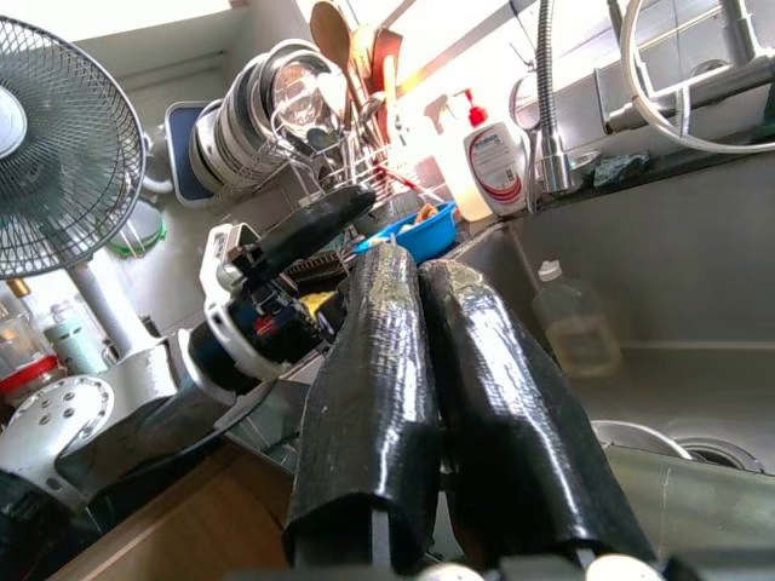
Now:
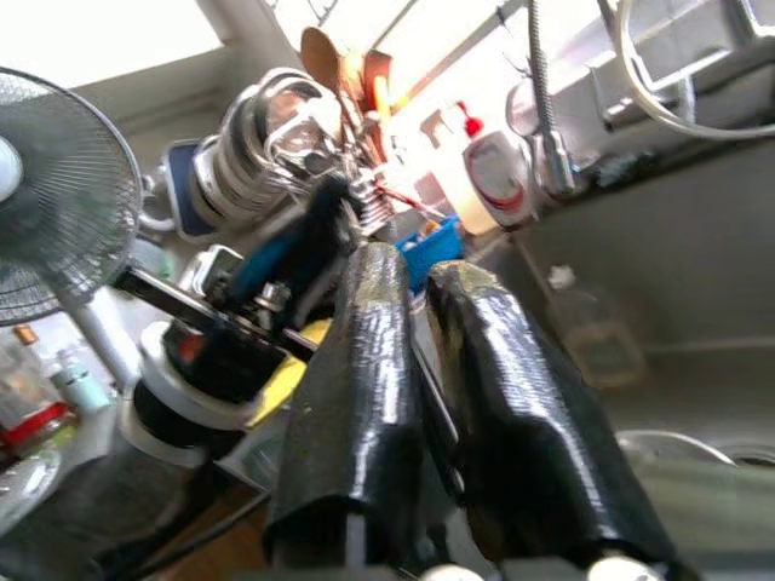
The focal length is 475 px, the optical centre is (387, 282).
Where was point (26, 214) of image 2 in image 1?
[27, 169]
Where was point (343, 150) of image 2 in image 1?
[346, 127]
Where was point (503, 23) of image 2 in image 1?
[516, 15]
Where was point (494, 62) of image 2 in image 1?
[503, 52]
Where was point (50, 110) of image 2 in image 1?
[54, 64]
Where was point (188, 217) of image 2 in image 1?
[186, 180]
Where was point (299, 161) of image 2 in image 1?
[302, 135]
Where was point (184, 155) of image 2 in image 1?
[185, 117]
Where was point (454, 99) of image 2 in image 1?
[461, 87]
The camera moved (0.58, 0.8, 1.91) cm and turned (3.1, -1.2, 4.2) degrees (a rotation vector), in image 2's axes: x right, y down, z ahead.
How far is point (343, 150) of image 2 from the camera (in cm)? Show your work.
Same point in image 1: (346, 127)
Lens distortion: small
With the camera's turn undone = (346, 127) rotated by (-3.1, 1.2, -4.2) degrees = (346, 158)
Shift in y = 158 - 150 = 8 px, too small to triangulate
Estimated depth ≈ 80.6 cm
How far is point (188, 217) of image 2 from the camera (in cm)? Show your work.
Same point in image 1: (186, 180)
Lens distortion: small
With the camera's turn undone = (186, 180) rotated by (-3.1, 1.2, -4.2) degrees = (194, 222)
Shift in x = 194 - 188 = 6 px, too small to triangulate
Estimated depth ≈ 108.9 cm
